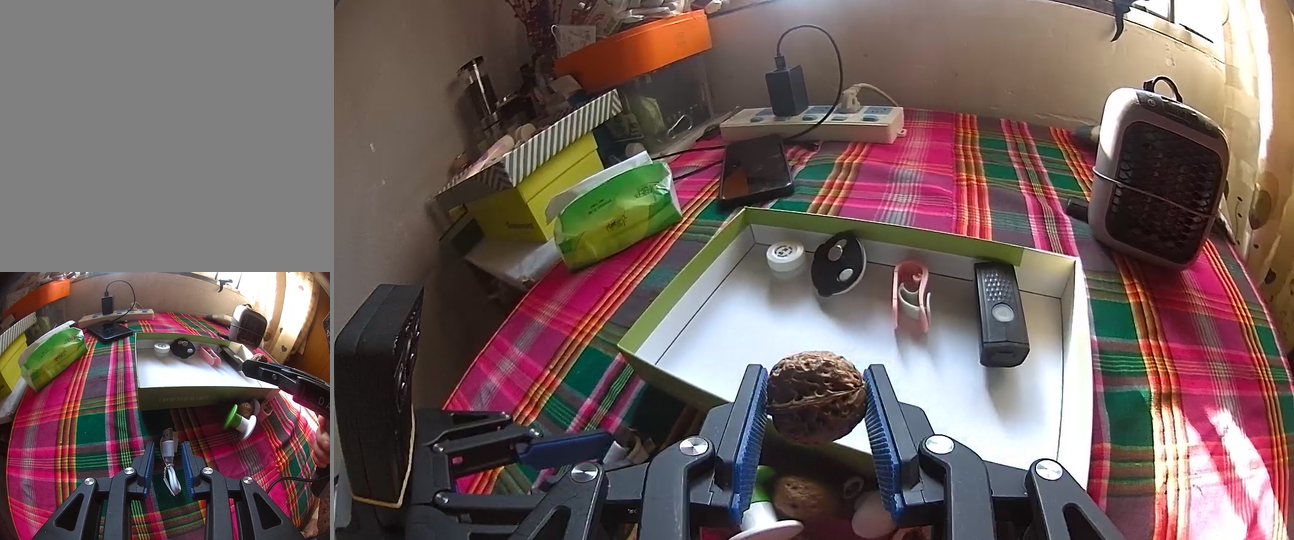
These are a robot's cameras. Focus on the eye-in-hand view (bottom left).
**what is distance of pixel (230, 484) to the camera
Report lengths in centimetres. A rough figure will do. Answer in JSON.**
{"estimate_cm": 7}

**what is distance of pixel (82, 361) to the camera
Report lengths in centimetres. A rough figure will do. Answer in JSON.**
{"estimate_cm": 20}

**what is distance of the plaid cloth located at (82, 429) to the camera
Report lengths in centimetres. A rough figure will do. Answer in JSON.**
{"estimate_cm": 13}

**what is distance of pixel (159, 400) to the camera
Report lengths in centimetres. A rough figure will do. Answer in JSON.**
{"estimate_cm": 14}

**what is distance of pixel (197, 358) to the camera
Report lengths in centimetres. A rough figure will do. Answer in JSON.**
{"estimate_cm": 24}

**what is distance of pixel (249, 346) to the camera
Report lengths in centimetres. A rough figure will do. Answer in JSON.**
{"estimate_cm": 32}

